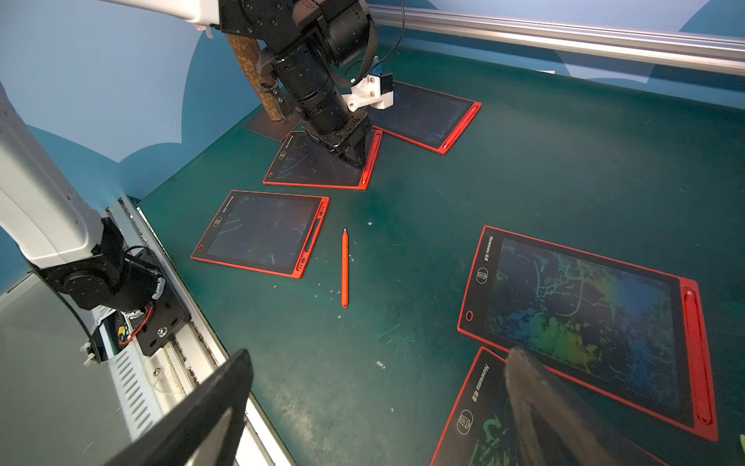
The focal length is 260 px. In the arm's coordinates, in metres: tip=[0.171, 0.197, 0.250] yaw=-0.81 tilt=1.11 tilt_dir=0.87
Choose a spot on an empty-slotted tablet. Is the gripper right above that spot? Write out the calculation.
Empty-slotted tablet: pixel (259, 234)
Going straight down, the gripper lands at: (420, 405)
Offset right in the picture: about -0.260 m
Offset up in the picture: about 0.233 m
Picture right, in the arm's axes = (cos(yaw), sin(yaw)) = (cos(-0.81), sin(-0.81)) = (0.689, -0.724)
Picture up, in the arm's axes = (-sin(yaw), cos(yaw)) = (0.724, 0.689)
Move = offset right * picture right + offset up * picture up = -0.260 * (0.689, -0.724) + 0.233 * (0.724, 0.689) = (-0.010, 0.349) m
New position = tip + move = (0.171, 0.197) + (-0.010, 0.349) = (0.161, 0.546) m
Distance to move = sqrt((-0.010)^2 + 0.349^2) = 0.349 m
Lined up (within 0.02 m)? 0.349 >= 0.02, so no
